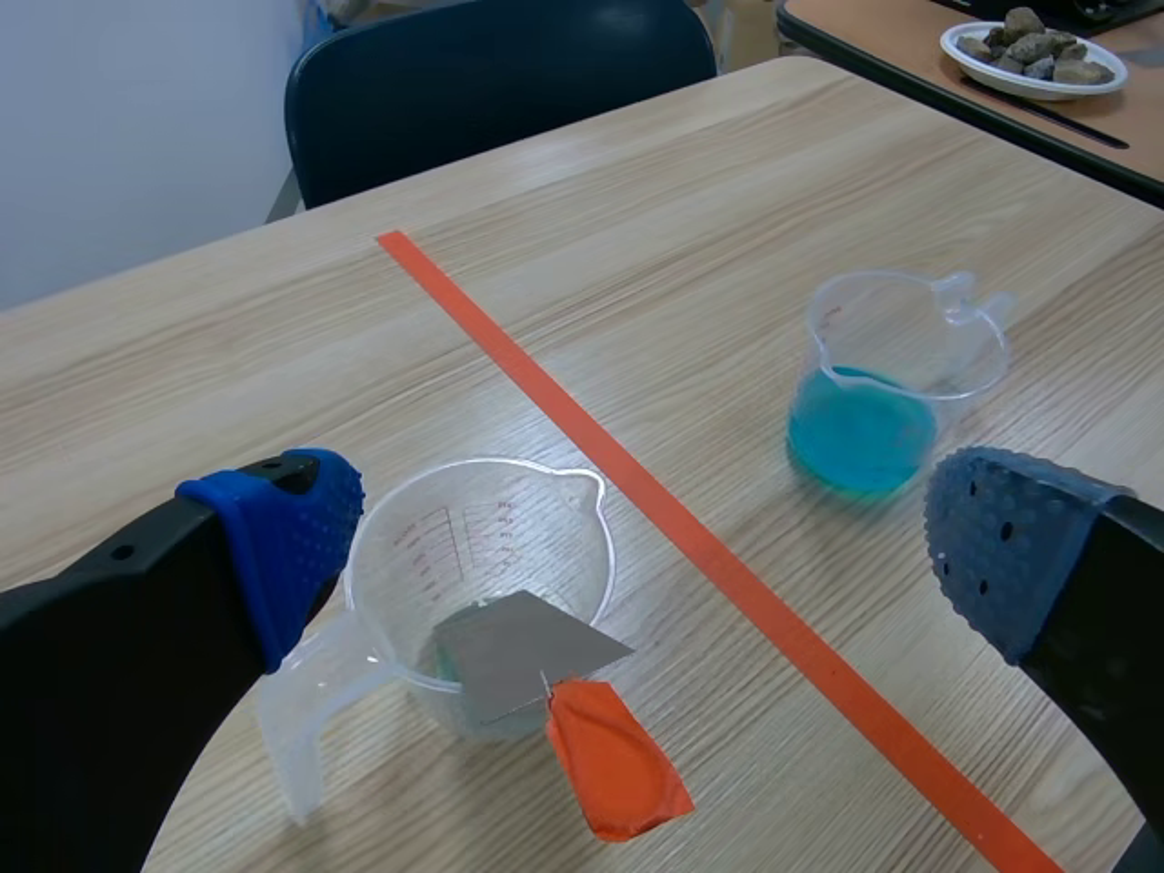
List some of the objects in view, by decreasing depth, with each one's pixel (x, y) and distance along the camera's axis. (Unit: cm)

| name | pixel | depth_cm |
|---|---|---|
| gray rock | [973, 48] | 77.9 |
| gray rock | [1028, 50] | 74.0 |
| gray rock | [1075, 71] | 72.5 |
| gray rock | [1043, 70] | 72.4 |
| white plate | [1013, 84] | 70.6 |
| dark blue chair | [404, 95] | 58.9 |
| clear plastic measuring cup | [897, 359] | 40.1 |
| clear plastic measuring cup | [448, 541] | 30.5 |
| orange tape strip | [992, 832] | 27.8 |
| orange tape flag | [624, 784] | 13.8 |

